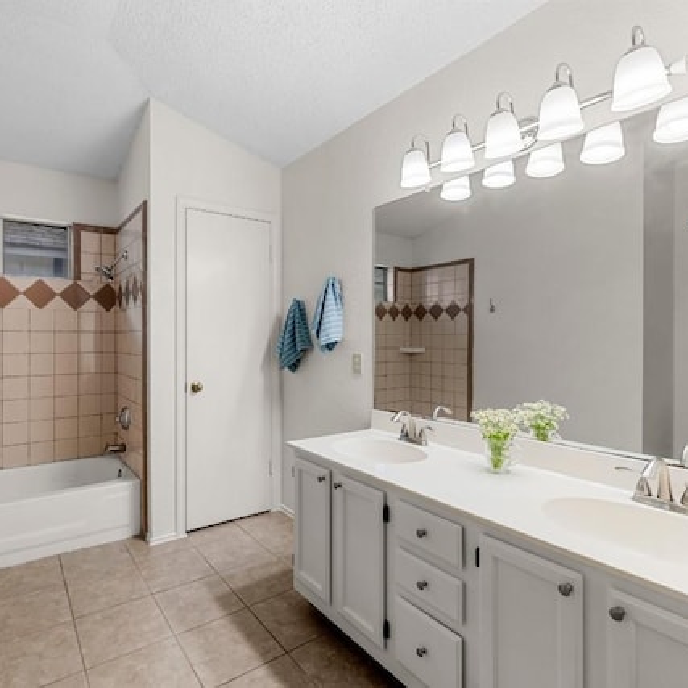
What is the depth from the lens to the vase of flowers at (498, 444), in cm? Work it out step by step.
Edge pixels: (484, 408), (506, 469)
Real span across the view ~ 23.6 cm
Apparent span = sqrt((506 - 484)**2 + (469 - 408)**2) = 65 px
Focal length ~ 460 px
Depth = focal length * real span / apparent span = 460 * 23.6 / 65 = 167.0 cm
